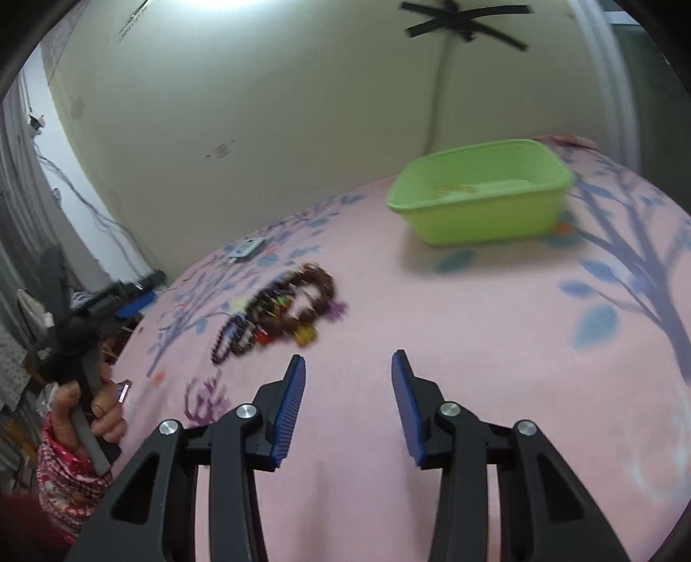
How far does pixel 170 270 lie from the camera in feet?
2.463

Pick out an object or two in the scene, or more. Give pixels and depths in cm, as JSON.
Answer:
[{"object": "green plastic basin", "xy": [483, 220], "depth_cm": 19.9}]

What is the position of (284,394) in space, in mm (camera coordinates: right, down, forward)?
(-23, 36, 90)

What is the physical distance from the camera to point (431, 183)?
1.020 feet

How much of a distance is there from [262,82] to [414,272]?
43.6 centimetres

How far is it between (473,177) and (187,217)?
656 millimetres

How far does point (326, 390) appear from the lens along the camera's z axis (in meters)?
0.172

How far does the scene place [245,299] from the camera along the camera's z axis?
1.122 ft

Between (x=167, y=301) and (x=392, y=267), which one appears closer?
(x=392, y=267)

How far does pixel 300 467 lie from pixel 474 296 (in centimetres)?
16.0

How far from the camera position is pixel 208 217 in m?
0.580

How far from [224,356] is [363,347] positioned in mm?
166

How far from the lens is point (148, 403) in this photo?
27.1 centimetres

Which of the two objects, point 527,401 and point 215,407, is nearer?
point 527,401

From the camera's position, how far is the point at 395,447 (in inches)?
4.82

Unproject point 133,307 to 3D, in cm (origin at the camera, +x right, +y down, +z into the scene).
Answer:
(-24.6, 1.3, 23.2)

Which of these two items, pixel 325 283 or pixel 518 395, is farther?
pixel 325 283

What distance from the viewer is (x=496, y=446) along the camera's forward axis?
6.1cm
